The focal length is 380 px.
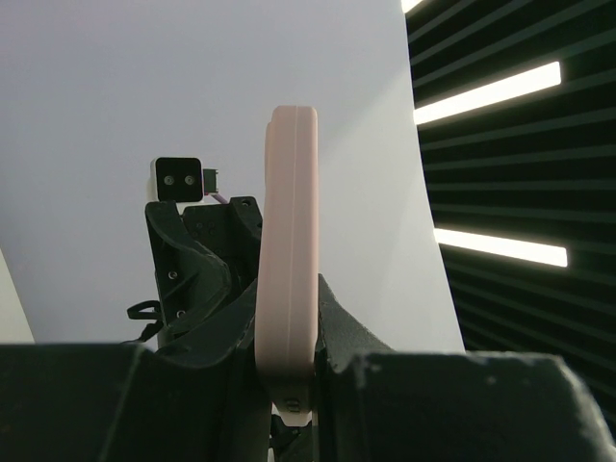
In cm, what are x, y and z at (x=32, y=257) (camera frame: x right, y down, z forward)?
(-51.1, 4.1, 69.8)

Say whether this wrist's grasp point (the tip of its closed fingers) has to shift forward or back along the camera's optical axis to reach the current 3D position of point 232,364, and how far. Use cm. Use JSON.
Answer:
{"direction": "back", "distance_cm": 8.4}

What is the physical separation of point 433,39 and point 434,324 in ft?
7.13

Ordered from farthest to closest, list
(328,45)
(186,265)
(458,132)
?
(458,132) > (328,45) > (186,265)

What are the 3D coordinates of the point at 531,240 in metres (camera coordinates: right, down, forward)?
(1.259, 0.027, 2.092)

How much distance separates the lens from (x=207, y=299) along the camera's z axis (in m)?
0.26

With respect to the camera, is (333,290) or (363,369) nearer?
(363,369)

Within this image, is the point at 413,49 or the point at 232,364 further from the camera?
the point at 413,49

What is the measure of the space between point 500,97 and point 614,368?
147.2cm

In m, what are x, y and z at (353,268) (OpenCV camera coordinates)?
(0.118, 0.081, 0.940)

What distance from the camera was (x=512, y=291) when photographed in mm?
2345

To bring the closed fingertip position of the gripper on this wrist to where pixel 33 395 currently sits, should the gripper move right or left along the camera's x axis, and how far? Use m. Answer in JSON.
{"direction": "left", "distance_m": 0.018}

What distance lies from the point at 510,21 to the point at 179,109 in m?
1.91

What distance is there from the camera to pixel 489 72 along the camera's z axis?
2133 millimetres

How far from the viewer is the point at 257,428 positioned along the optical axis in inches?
3.43

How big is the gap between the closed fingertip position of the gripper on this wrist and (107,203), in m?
0.70

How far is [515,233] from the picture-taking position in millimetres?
2212

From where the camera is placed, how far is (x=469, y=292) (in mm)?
2735

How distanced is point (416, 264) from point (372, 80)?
1.565ft

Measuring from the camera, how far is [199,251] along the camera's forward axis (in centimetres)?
26.2

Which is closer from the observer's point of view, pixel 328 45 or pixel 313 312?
pixel 313 312

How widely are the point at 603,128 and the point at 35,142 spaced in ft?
6.59

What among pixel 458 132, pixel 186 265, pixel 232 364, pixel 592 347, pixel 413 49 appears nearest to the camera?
pixel 232 364

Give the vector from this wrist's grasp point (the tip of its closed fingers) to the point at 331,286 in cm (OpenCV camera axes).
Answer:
(6.7, 10.7, 77.3)

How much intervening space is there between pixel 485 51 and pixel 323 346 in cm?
243.4

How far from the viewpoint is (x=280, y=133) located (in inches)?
4.08

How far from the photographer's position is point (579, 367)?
2.02 m
